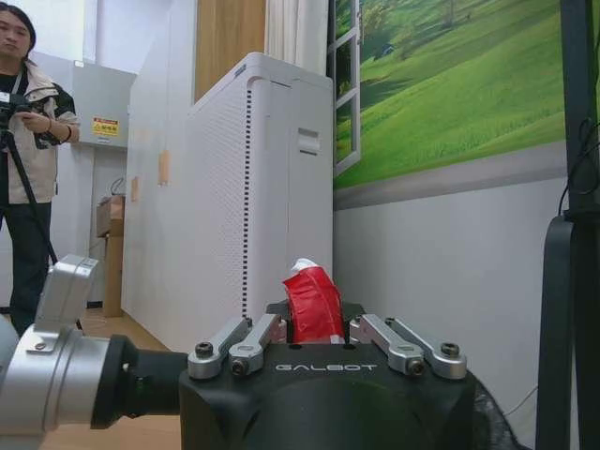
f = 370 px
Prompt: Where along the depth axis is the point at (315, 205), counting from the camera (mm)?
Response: Roughly 1065 millimeters from the viewpoint.

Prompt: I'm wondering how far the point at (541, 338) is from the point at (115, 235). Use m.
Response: I get 2.748 meters.

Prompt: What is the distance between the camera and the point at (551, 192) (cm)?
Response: It's roughly 82.9 centimeters from the lens.

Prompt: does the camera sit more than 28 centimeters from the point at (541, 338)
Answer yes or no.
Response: yes

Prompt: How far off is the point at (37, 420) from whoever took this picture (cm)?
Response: It's 24.1 centimeters away.

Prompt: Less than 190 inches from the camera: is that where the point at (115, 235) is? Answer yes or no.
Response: yes

